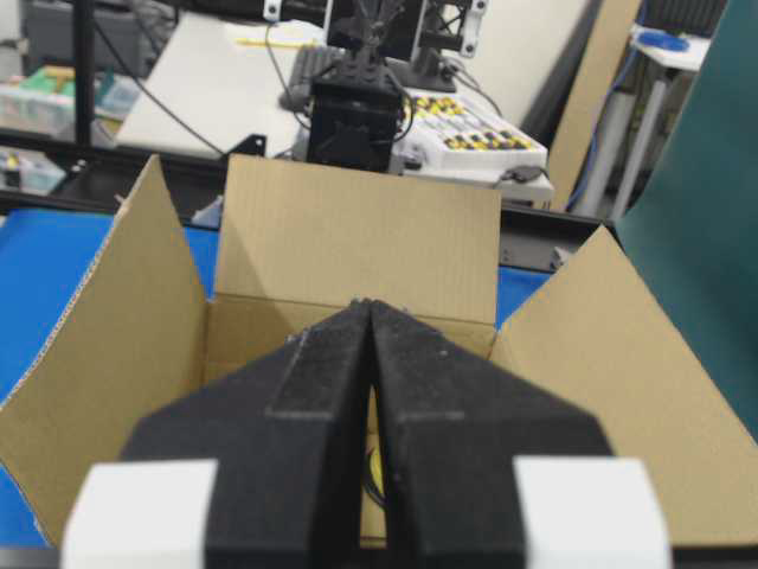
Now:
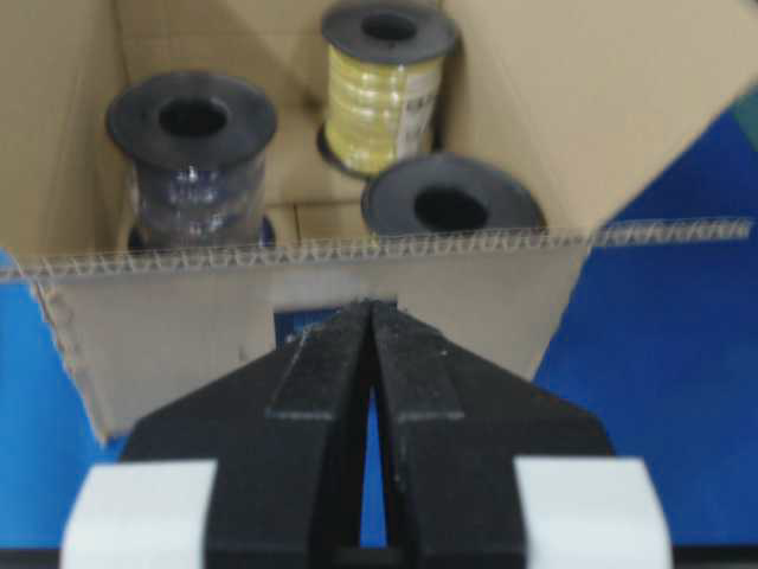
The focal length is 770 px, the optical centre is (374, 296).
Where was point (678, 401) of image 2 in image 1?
out of view
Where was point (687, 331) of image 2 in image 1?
out of view
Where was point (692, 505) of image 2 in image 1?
out of view
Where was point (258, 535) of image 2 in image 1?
on the gripper
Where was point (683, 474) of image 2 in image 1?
out of view
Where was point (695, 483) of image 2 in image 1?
out of view
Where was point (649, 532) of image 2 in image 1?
on the gripper
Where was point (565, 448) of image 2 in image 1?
on the gripper
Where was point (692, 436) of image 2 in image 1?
out of view
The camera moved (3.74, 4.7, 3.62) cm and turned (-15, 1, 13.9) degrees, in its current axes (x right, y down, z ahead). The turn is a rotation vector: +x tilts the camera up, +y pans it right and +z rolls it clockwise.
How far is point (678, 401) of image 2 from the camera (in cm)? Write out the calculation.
In image 1: out of view, so can't triangulate
Depth by eye ≈ 36.6 cm
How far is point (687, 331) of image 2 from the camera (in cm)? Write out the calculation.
In image 1: out of view, so can't triangulate
Depth by eye ≈ 39.5 cm
